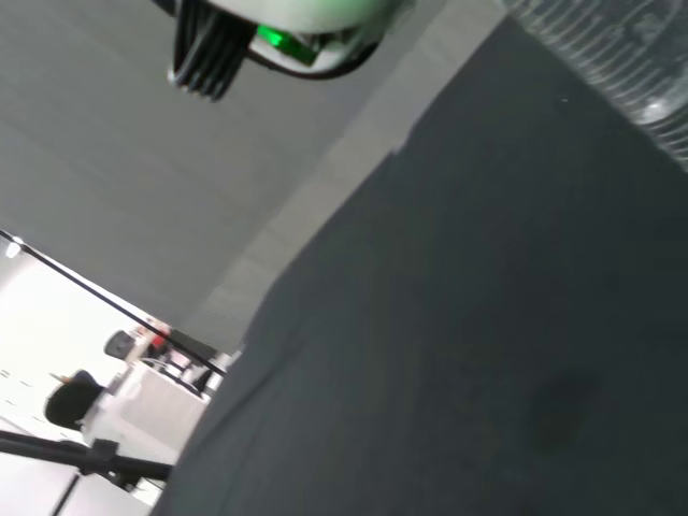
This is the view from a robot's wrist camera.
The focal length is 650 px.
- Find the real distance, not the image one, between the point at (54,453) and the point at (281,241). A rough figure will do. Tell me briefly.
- 1.3 m or so.
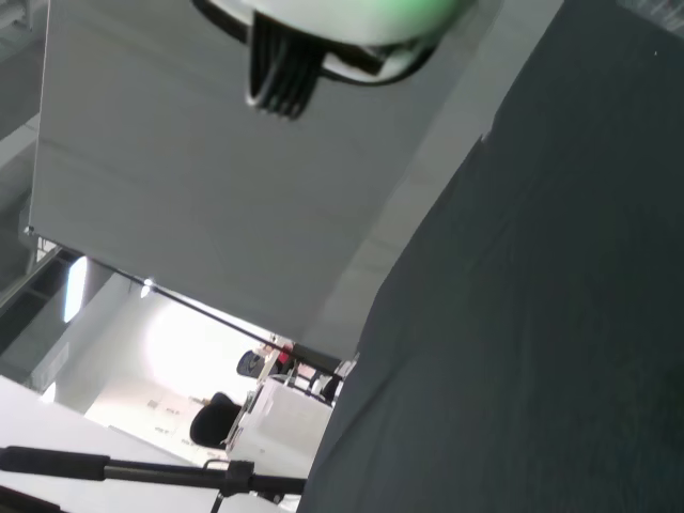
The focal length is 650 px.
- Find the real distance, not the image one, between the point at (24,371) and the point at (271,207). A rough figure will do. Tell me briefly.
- 5.1 m or so.
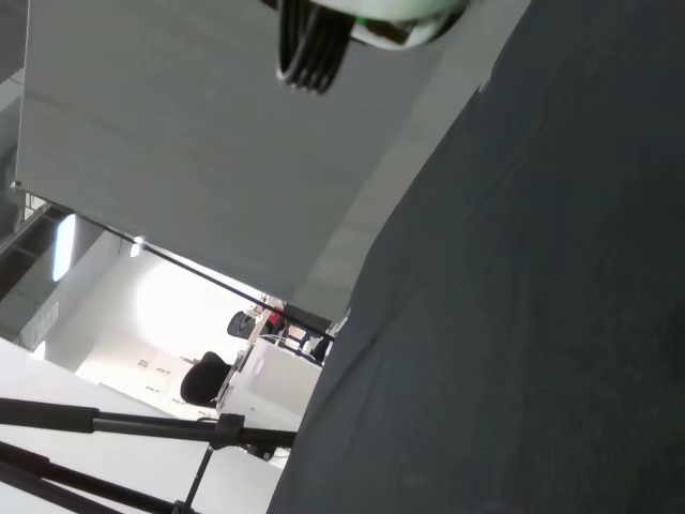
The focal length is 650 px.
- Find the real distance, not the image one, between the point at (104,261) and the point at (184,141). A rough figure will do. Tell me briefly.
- 5.2 m or so.
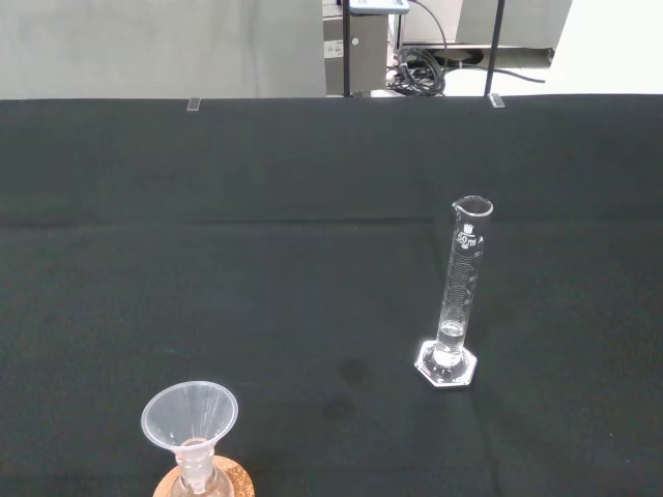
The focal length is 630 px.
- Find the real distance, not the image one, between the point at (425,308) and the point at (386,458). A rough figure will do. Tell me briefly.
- 0.2 m or so.
